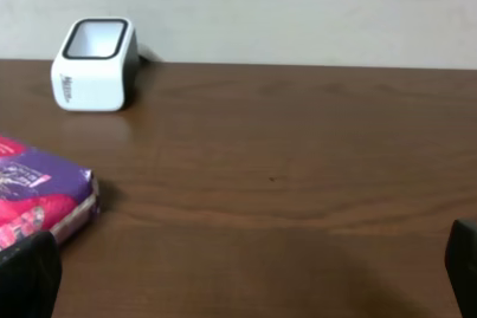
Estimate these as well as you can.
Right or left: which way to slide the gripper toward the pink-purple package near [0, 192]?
left
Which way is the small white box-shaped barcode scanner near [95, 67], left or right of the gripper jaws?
left
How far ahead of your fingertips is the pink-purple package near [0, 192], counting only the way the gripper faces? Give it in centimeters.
14.9 cm
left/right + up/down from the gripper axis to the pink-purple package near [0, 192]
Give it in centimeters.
17.2 cm left, 8.5 cm down
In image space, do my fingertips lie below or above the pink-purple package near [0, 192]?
below
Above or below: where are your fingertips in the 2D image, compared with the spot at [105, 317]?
above
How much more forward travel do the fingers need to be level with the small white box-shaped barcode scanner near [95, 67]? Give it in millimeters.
372 mm
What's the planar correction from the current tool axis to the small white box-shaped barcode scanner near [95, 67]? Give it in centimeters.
18.3 cm left, 6.1 cm down
